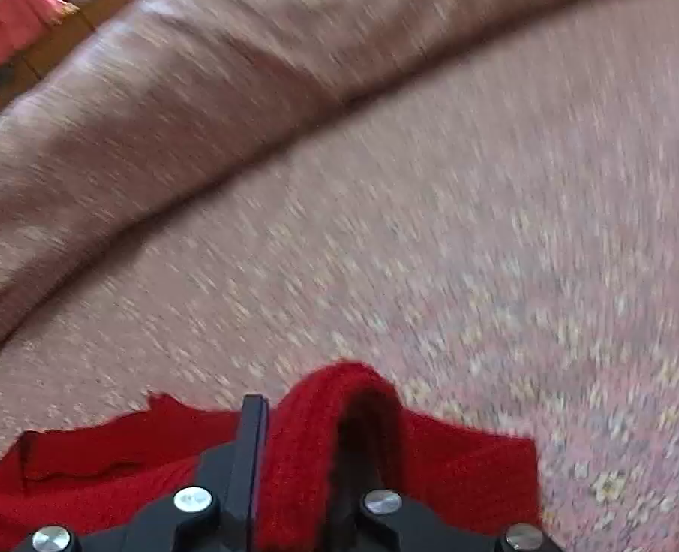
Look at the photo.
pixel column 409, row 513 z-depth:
7.7 cm
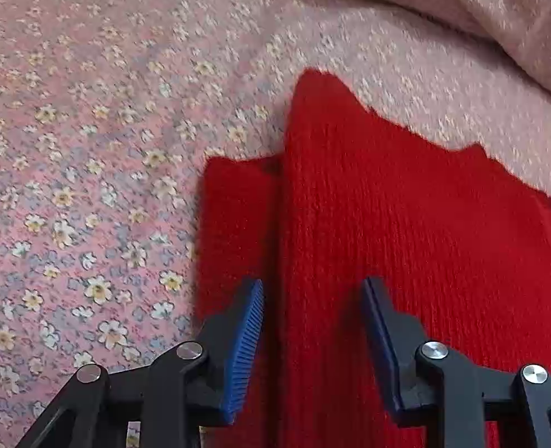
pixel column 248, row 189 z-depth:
15.0 cm
